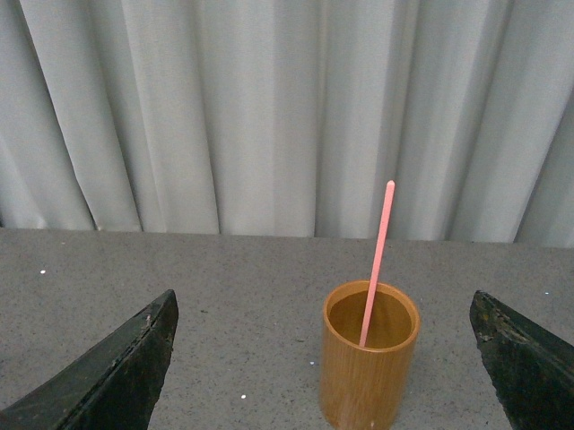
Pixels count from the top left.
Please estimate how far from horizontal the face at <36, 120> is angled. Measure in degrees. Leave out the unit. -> 89
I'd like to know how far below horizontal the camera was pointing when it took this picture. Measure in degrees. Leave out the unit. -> 31
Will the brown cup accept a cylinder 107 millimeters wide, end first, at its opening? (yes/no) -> No.
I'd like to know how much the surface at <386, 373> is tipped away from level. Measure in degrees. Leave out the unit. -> 90
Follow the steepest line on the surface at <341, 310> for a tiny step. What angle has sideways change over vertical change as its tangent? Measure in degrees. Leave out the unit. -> 9
